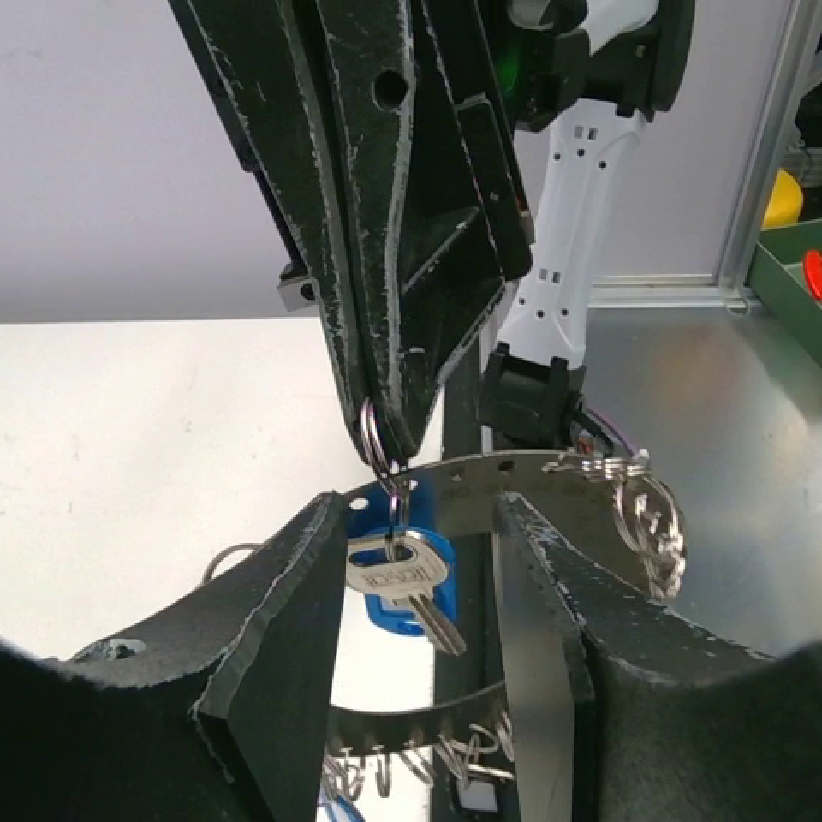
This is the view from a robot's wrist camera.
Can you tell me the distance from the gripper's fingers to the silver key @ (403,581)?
My estimate: 0.027 meters.

